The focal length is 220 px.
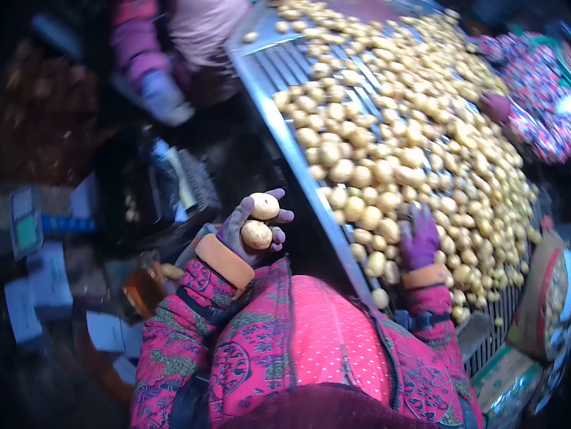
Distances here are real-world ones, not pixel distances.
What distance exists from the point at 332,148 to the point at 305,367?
0.390m

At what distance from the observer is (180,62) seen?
0.553 m

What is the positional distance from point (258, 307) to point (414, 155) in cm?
47.2

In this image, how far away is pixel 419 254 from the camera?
0.383 meters

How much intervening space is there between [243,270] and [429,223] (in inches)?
15.57

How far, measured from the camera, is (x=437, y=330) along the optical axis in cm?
29.7

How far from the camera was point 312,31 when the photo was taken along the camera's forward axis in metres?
0.492

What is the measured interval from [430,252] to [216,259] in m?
0.418

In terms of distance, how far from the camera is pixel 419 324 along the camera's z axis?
0.338 meters

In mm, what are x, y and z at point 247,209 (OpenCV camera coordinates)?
(-58, -8, 334)

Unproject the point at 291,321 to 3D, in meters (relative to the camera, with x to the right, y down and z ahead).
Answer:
(0.006, 0.132, 0.252)

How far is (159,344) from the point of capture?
9.14 inches

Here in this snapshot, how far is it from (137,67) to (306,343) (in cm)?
56.5

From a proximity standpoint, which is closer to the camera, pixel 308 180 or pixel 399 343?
pixel 399 343

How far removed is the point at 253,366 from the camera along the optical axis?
0.565ft

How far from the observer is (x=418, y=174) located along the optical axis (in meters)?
0.441

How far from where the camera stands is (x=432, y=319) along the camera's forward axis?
322 mm

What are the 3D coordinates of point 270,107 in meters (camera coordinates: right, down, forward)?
(-0.036, -0.235, 0.445)

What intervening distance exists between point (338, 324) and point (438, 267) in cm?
24.1
